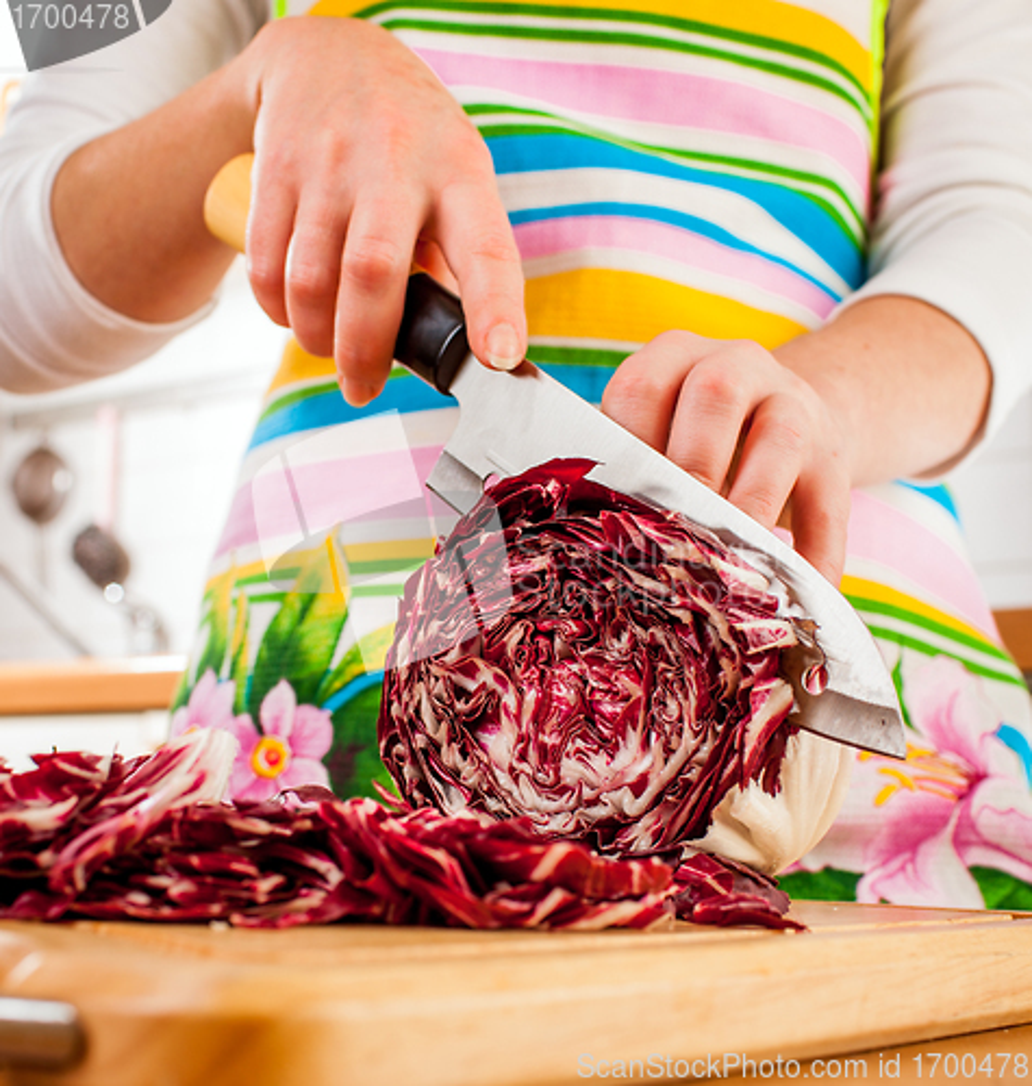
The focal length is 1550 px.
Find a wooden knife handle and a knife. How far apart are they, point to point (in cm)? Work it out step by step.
Wooden knife handle: pixel (422, 298), depth ≈ 53.5 cm
Knife: pixel (622, 463), depth ≈ 49.7 cm
Offset across the image ≈ 8.9 cm
Depth offset = 53.5 − 49.7 = 3.8 cm
Straight-line distance = √(offset across the image² + depth offset²) = √(8.9² + 3.8²) = 9.7 cm
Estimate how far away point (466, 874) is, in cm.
41.4
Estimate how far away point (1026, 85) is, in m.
0.724
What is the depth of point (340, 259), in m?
0.536
